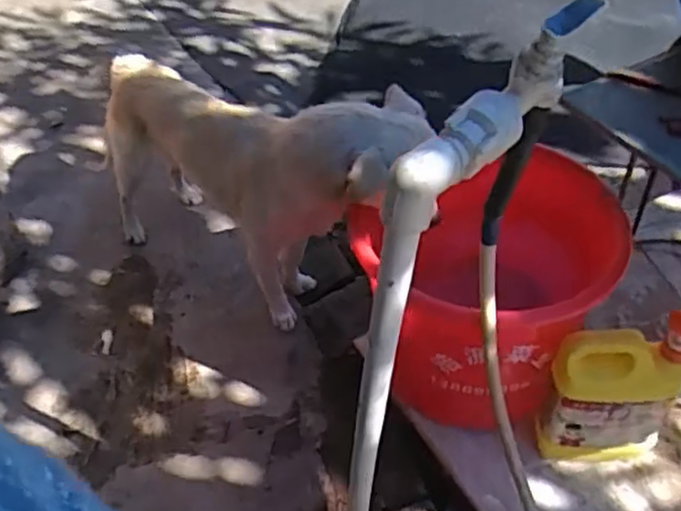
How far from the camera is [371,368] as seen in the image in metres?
0.486

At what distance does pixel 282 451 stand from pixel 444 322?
0.344 meters

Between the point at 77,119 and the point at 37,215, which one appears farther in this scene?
the point at 77,119

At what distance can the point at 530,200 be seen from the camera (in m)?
0.857

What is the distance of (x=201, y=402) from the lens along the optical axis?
1.032 m

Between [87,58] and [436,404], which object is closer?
[436,404]

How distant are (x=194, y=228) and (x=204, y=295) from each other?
157 millimetres

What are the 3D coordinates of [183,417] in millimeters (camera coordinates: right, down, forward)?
(-228, 235, 1014)

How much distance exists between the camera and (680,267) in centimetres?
109.4

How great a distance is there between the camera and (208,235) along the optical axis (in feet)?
4.159

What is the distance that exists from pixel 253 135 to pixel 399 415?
41.9 cm

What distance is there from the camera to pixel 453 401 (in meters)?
0.867

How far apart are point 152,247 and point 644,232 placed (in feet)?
2.797

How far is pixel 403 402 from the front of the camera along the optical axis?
3.002 ft

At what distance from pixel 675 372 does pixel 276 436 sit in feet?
1.721

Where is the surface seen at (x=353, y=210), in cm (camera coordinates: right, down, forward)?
(1.7, -5.6, 87.4)

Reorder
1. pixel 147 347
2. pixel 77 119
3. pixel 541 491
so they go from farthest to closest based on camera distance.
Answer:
1. pixel 77 119
2. pixel 147 347
3. pixel 541 491

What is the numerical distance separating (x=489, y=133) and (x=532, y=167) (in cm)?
50.0

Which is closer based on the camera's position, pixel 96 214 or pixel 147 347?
pixel 147 347

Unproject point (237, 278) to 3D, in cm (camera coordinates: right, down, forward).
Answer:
(-17.4, 3.9, 118.3)

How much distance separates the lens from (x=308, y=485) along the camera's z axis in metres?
0.938

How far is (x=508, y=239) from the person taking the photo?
0.848 metres

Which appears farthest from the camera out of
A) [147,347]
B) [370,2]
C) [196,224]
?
[370,2]
